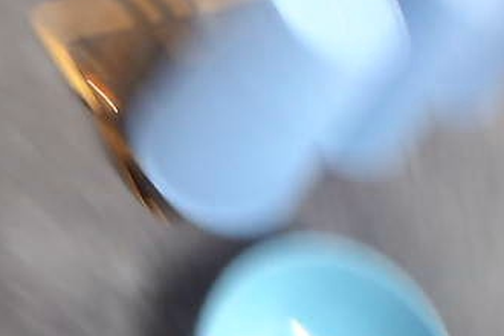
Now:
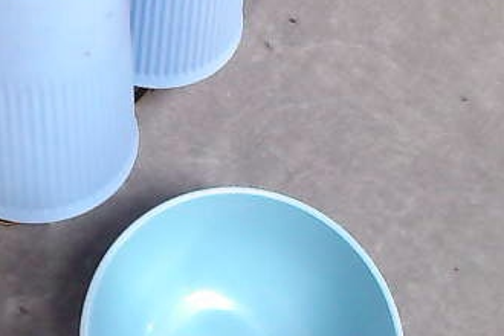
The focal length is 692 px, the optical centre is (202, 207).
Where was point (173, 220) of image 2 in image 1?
[303, 262]
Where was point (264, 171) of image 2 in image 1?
[369, 258]
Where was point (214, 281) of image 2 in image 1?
[304, 329]
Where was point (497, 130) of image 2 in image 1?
out of view
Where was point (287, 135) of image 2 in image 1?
[398, 236]
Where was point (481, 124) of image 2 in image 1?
out of view
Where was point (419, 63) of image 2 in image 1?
out of view
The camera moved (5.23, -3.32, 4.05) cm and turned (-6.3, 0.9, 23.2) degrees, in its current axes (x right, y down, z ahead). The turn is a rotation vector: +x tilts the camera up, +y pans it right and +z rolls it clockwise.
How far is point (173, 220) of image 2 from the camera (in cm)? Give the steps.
Same point in image 1: (303, 262)
Lens distortion: small
With the camera's turn undone = (303, 262) rotated by (6.3, -0.9, -23.2) degrees = (291, 146)
Disparity in x = 291 - 173 = 118 px
Pixels from centre = 291 - 202 = 89 px
Depth = (focal length * move right - pixels from centre * move ahead) / disparity = (692 * 5.23 - 89 * 4.05) / 118 = (3619.16 - 360.45) / 118 = 3258.71 / 118 = 27.6 cm
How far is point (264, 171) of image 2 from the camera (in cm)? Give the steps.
Same point in image 1: (369, 258)
Lens distortion: small
With the camera's turn undone = (369, 258) rotated by (6.3, -0.9, -23.2) degrees = (350, 116)
Disparity in x = 350 - 264 = 86 px
Pixels from centre = 350 - 202 = 148 px
Depth = (focal length * move right - pixels from centre * move ahead) / disparity = (692 * 5.23 - 148 * 4.05) / 86 = (3619.16 - 599.4) / 86 = 3019.76 / 86 = 35.1 cm
